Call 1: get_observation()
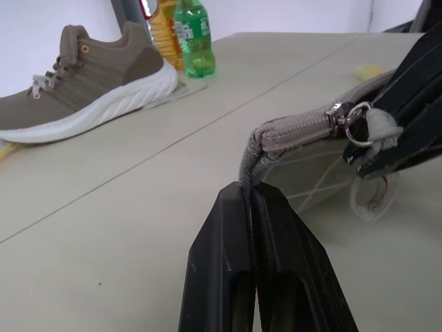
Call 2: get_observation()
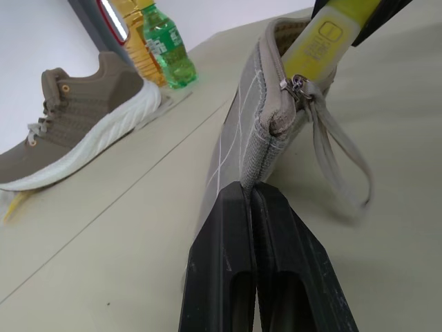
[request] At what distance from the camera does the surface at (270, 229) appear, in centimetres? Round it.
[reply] Approximately 7 centimetres
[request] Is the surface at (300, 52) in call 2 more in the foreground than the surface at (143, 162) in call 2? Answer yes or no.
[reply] Yes
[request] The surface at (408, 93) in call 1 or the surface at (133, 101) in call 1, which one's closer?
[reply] The surface at (408, 93) in call 1
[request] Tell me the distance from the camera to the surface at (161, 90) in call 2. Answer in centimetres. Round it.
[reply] Approximately 53 centimetres
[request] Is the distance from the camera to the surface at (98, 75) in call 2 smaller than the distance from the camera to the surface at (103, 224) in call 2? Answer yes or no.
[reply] No
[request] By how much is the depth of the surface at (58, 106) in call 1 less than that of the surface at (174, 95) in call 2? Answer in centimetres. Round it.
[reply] 13 centimetres
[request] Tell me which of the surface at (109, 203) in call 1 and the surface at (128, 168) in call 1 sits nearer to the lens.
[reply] The surface at (109, 203) in call 1
